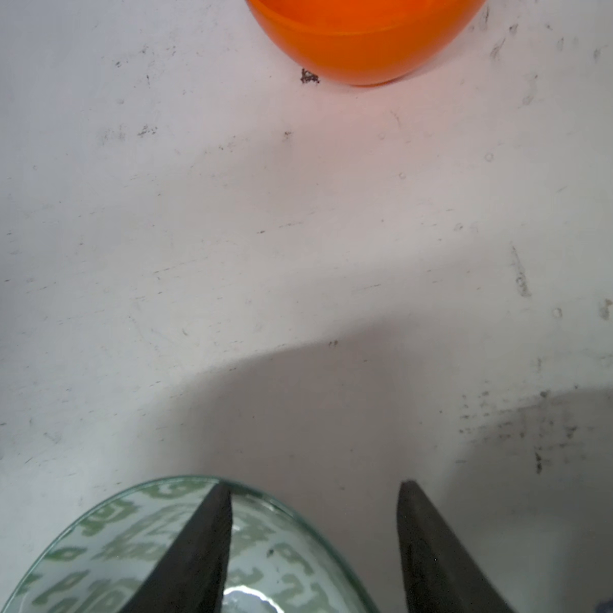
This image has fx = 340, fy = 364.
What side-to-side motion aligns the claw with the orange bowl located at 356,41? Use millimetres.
14 right
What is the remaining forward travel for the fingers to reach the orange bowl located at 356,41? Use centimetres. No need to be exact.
9
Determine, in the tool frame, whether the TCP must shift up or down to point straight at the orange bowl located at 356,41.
up
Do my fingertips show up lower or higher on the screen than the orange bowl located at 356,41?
lower
